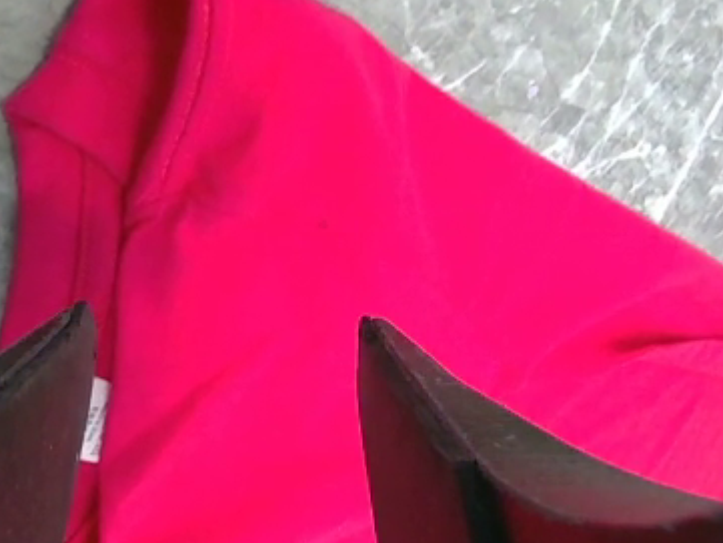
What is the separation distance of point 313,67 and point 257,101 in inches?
0.83

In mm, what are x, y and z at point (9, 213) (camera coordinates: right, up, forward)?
(-89, 15, 187)

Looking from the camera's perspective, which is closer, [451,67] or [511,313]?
[451,67]

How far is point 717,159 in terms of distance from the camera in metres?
0.452

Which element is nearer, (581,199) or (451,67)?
(451,67)

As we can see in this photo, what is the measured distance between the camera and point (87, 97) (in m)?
0.182

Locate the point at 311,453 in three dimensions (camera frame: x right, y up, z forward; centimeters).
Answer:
(-1.9, -6.5, 28.6)

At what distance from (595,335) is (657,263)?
5.1 cm

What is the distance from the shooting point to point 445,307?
0.312 metres

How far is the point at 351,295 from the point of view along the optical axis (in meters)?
0.273

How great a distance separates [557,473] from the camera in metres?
0.081

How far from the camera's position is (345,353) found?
28.1cm

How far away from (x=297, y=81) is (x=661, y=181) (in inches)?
10.51

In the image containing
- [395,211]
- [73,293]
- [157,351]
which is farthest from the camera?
[395,211]

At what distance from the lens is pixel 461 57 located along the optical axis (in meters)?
0.282

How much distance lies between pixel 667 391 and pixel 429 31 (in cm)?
32.2

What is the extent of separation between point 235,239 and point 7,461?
0.448ft

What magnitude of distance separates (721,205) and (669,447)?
0.547ft

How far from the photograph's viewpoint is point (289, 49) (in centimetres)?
20.3

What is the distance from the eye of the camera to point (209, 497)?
256 mm

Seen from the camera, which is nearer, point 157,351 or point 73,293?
point 73,293

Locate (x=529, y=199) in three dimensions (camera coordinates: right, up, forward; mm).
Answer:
(67, 30, 329)

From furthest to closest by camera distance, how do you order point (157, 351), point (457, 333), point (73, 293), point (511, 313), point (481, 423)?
point (511, 313), point (457, 333), point (157, 351), point (73, 293), point (481, 423)
